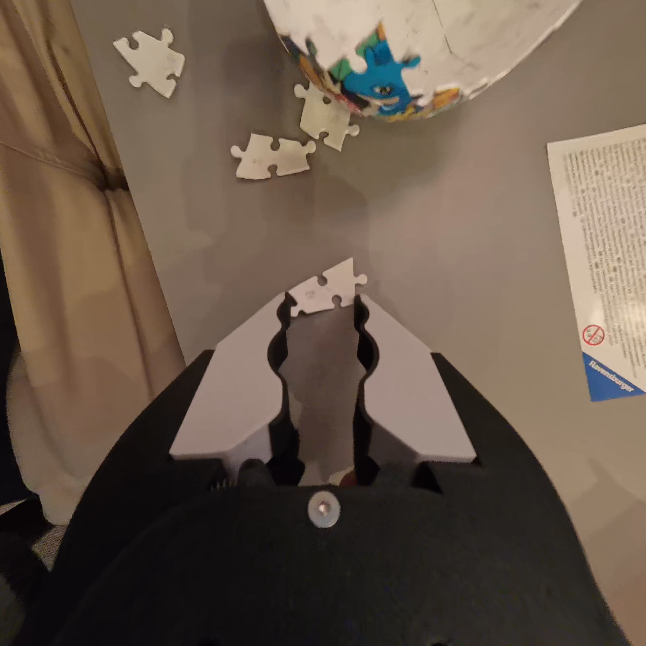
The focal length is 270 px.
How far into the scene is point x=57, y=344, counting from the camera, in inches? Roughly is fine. 6
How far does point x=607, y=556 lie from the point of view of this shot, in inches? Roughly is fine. 6
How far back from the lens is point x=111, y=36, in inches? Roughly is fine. 6
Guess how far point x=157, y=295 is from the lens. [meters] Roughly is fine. 0.19
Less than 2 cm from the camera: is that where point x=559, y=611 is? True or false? False.
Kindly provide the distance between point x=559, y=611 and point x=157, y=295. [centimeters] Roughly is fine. 22
